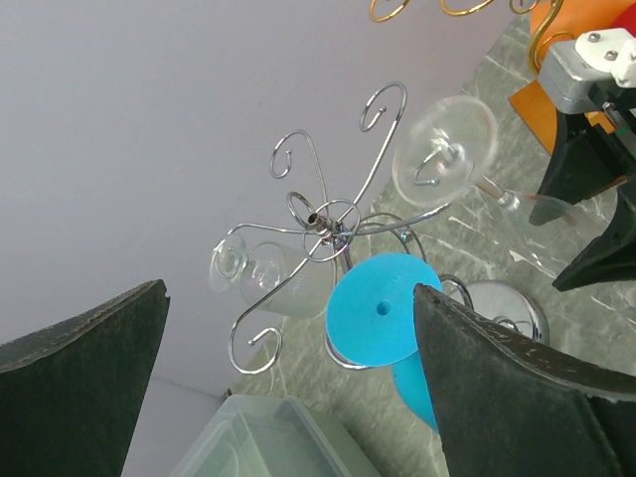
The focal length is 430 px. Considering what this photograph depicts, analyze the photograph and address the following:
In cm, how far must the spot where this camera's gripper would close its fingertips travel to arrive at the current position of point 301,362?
62.3

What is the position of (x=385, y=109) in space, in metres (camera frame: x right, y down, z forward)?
(0.110, -0.212, 0.712)

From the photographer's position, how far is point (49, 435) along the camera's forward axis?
0.080 m

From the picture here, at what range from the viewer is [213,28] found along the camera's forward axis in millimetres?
550

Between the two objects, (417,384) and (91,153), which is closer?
(417,384)

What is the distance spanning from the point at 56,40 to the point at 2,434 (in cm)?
54.6

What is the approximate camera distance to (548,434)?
0.222ft

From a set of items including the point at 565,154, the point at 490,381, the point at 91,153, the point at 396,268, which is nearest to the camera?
the point at 490,381

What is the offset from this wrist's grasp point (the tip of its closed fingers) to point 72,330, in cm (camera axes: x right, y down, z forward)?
(-4.5, 0.2, -5.4)

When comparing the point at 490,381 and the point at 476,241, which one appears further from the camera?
the point at 476,241

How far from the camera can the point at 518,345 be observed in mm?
92

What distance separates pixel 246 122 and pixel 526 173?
408 millimetres

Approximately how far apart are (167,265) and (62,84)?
29.4cm

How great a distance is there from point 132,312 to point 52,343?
0.032 meters

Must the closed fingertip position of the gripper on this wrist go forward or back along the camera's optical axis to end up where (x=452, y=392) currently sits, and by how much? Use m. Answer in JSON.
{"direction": "back", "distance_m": 0.039}

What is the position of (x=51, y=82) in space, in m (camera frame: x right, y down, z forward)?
(-0.316, -0.184, 0.495)

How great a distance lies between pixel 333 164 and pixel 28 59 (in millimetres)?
444

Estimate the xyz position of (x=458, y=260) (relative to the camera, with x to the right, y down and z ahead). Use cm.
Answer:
(20.3, 3.2, 62.7)

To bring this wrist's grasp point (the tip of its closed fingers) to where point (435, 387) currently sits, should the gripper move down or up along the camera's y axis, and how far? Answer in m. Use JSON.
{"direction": "down", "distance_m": 0.024}

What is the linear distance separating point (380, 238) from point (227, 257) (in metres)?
0.397

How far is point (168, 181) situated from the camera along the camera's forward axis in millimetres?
615

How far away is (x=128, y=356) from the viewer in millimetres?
116

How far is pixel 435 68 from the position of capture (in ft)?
2.410

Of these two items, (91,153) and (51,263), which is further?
(51,263)

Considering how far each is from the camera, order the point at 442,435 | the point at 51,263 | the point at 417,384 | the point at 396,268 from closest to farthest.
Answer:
the point at 442,435
the point at 396,268
the point at 417,384
the point at 51,263

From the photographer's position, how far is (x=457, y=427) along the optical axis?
0.350 ft

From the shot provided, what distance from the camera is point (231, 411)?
504 mm
